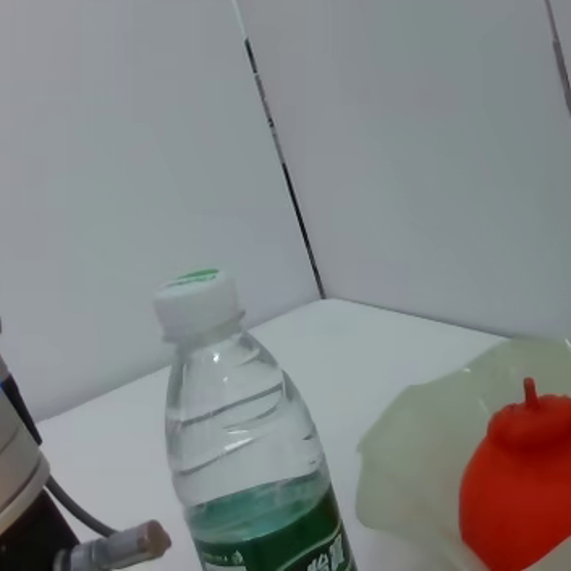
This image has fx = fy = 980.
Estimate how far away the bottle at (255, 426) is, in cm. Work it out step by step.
Actual span ~ 5.7 cm
Endpoints: (167, 452), (307, 412)
Span in pixels = sqrt((307 - 167)**2 + (452 - 412)**2) = 146 px
Distance = focal length * actual span / span in pixels = 980 * 5.7 / 146 = 38.3 cm
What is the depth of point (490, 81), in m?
0.647
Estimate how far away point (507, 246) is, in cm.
69.5
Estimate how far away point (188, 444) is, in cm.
38.0
